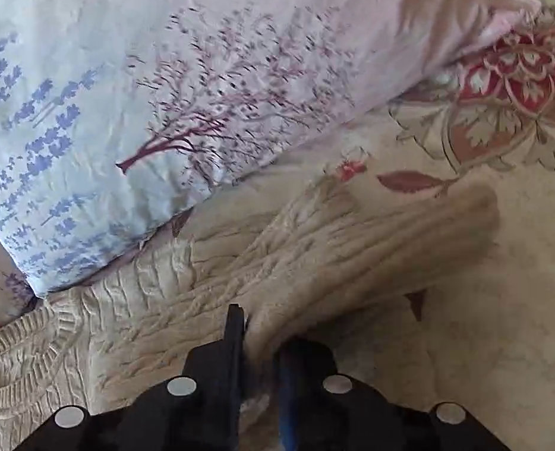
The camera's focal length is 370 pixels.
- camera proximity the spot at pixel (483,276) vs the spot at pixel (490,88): The spot at pixel (483,276).
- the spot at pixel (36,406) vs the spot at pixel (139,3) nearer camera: The spot at pixel (139,3).
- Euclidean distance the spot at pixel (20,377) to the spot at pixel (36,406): 4.8 centimetres.
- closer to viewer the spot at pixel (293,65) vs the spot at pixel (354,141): The spot at pixel (293,65).
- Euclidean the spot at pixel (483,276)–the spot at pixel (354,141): 11.7 centimetres.
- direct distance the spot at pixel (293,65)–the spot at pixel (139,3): 8.8 centimetres.
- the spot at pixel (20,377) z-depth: 23.5 centimetres.
